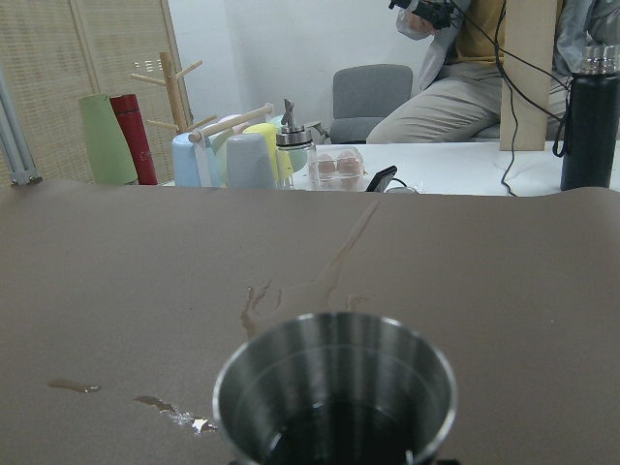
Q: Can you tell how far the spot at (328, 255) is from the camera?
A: 40 centimetres
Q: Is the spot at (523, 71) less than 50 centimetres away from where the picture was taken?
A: No
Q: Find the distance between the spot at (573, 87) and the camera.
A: 69 centimetres
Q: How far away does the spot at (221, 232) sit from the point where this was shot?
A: 48 centimetres
